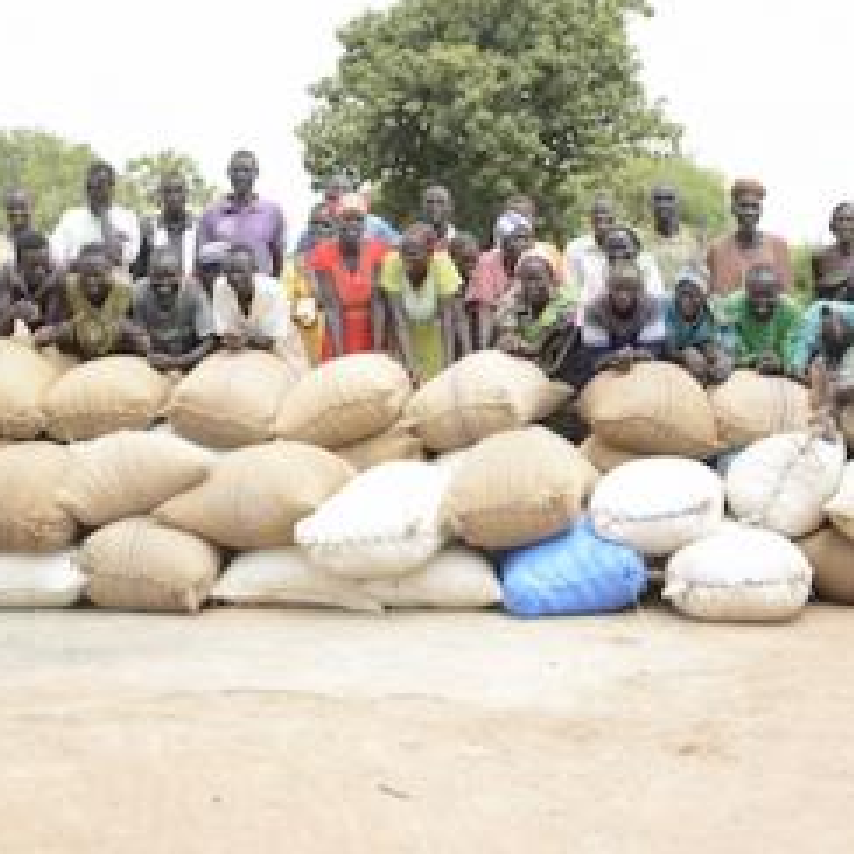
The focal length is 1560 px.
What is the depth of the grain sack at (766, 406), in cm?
555.5
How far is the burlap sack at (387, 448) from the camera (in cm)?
575.0
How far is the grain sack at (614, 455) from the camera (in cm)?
567.6
